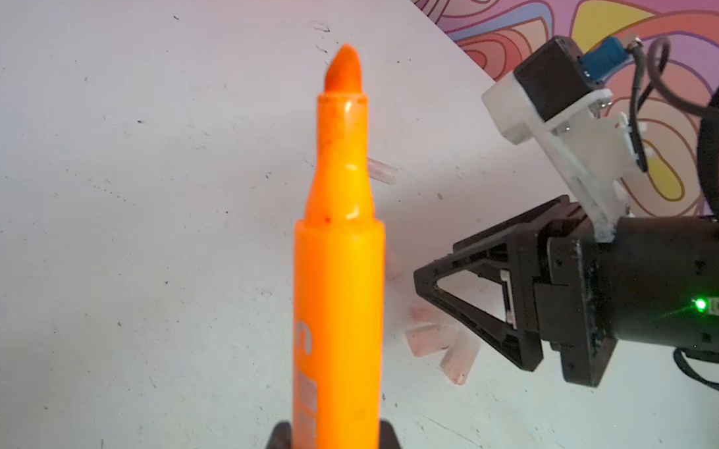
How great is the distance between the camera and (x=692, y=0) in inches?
22.59

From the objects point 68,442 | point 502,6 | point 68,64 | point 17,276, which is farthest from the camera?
point 502,6

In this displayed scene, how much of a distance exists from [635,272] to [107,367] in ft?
0.858

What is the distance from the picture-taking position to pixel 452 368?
1.089 feet

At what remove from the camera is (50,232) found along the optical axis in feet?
0.830

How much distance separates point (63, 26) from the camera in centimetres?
35.7

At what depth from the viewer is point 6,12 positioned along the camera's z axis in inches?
13.17

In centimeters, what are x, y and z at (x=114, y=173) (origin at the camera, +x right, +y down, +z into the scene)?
(-17.3, -3.4, 29.7)

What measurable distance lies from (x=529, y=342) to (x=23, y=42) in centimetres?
41.3

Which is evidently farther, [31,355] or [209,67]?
[209,67]

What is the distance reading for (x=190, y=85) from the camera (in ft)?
1.268

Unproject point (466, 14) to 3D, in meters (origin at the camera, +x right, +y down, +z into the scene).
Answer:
(0.183, -0.343, 0.769)

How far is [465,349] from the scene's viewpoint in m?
0.347

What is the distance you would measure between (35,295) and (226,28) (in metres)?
0.336

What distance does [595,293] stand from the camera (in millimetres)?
213

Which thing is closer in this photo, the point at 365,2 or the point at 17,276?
the point at 17,276

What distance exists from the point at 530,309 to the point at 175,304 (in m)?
0.199

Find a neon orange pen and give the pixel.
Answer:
[337,291]
